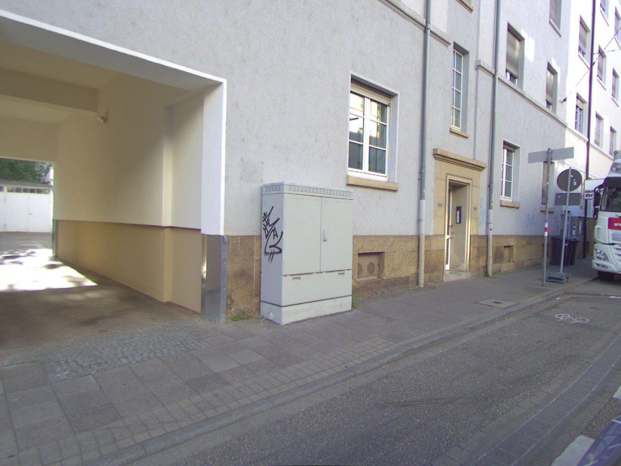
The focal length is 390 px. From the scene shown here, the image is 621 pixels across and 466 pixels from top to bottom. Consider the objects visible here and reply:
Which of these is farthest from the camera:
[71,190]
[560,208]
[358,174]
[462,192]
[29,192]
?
[29,192]

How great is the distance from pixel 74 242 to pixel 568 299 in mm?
12553

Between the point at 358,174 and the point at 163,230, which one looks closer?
the point at 163,230

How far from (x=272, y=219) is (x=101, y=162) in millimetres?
5606

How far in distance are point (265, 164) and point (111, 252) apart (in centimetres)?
491

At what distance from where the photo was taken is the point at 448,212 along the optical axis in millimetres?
10508

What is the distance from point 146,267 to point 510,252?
35.1 feet

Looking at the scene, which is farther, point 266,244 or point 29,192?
point 29,192

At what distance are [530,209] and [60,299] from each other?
525 inches

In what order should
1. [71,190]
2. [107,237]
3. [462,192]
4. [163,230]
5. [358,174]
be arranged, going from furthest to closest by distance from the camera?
[71,190] → [462,192] → [107,237] → [358,174] → [163,230]

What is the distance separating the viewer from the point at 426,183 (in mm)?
8419

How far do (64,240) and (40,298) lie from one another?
6.73 metres

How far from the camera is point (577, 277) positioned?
35.3ft

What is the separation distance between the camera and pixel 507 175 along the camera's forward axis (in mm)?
12567

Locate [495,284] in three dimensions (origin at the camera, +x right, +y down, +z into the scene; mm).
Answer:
(4297, 1138, 8898)

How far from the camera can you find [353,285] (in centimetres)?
689

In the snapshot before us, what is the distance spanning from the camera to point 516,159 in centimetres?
1238

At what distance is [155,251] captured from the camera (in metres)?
6.68

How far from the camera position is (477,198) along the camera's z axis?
10.1m

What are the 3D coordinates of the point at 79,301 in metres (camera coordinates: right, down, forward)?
(-3.63, 1.03, 6.13)

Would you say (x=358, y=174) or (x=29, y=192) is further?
(x=29, y=192)

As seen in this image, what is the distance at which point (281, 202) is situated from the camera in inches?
203

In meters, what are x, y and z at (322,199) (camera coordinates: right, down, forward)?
(0.17, -0.46, 5.58)
